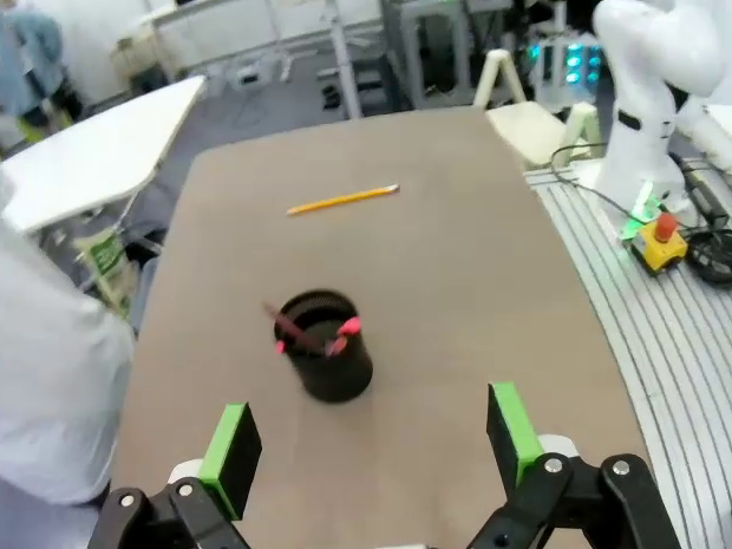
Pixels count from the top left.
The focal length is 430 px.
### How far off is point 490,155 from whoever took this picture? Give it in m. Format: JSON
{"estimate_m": 0.694}

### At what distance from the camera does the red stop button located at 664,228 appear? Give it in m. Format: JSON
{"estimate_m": 0.589}

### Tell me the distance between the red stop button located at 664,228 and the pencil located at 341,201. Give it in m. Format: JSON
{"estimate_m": 0.537}

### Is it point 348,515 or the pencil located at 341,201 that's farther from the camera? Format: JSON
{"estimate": "pencil located at 341,201"}

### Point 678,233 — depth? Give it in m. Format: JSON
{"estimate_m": 0.653}

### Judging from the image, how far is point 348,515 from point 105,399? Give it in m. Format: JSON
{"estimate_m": 0.400}

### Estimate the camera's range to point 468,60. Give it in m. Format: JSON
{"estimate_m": 2.381}

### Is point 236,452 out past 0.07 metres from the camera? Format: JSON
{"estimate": true}

